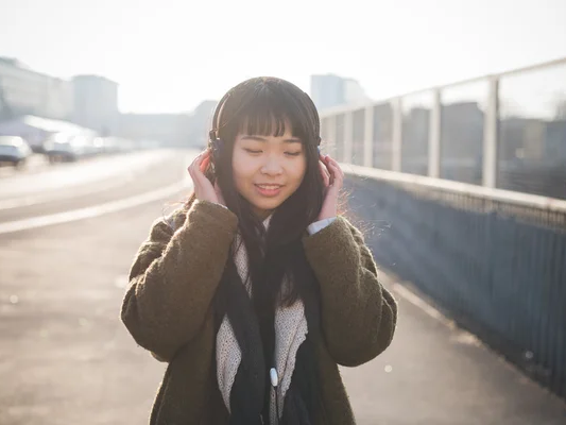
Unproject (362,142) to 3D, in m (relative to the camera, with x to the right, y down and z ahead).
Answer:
(1.30, -1.14, 12.48)

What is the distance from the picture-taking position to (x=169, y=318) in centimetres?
210

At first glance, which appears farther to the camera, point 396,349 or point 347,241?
point 396,349

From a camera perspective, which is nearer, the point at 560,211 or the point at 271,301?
the point at 271,301

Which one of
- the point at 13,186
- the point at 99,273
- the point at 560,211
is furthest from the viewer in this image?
the point at 13,186

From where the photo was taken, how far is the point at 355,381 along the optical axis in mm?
5056

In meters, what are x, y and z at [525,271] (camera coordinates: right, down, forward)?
(1.69, 0.41, 5.31)

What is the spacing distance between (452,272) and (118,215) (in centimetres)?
1080

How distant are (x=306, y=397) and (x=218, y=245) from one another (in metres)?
0.49

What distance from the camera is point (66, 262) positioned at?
992 centimetres

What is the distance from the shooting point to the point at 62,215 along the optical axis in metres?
16.4

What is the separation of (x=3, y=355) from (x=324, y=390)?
4.04 m

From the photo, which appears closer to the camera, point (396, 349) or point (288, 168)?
point (288, 168)

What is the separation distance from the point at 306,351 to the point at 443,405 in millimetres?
2642

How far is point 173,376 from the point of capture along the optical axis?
2.12 meters

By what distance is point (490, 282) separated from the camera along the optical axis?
606cm

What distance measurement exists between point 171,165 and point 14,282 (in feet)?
142

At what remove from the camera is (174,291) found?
208 centimetres

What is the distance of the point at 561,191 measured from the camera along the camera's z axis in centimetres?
489

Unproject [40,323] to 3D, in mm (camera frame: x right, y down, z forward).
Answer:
(-2078, 953, 6572)

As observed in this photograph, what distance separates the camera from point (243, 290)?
2.12m

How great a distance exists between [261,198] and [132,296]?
0.47 meters

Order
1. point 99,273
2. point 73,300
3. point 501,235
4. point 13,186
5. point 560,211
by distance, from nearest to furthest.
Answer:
point 560,211 < point 501,235 < point 73,300 < point 99,273 < point 13,186
